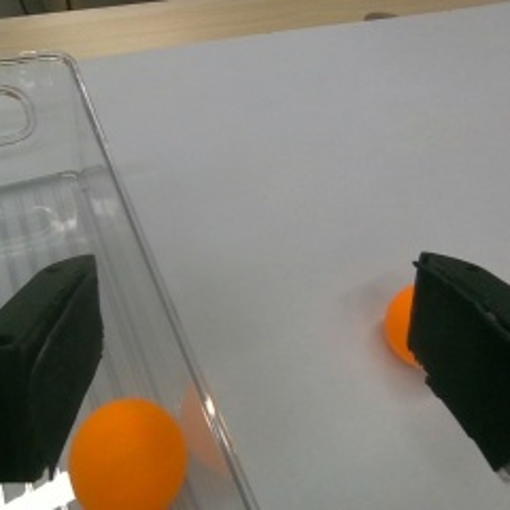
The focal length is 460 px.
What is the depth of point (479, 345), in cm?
7.5
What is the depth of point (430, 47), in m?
0.39
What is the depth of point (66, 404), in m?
0.08
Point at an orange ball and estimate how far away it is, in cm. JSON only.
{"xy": [126, 449], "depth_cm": 15.0}
